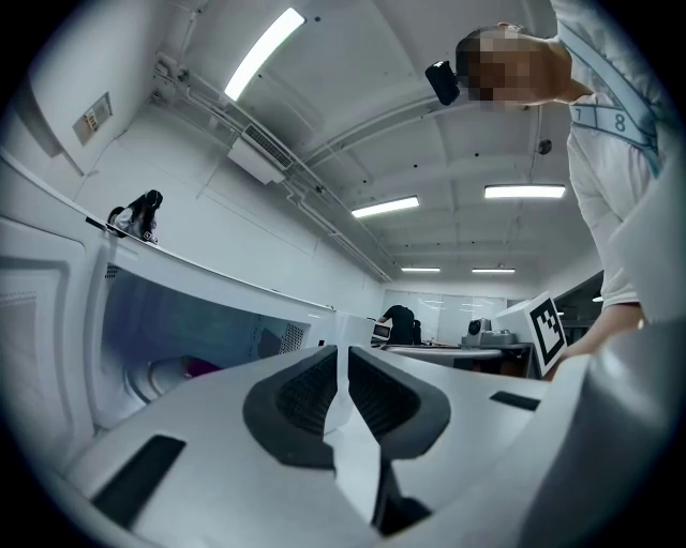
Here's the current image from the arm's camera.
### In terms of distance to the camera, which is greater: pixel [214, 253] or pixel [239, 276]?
pixel [239, 276]

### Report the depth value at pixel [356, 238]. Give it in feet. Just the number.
14.3

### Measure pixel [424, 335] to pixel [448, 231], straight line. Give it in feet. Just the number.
11.1

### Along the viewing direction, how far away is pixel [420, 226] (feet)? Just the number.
12.8

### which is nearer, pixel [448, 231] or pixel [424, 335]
pixel [448, 231]

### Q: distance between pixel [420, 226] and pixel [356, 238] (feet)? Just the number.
5.7

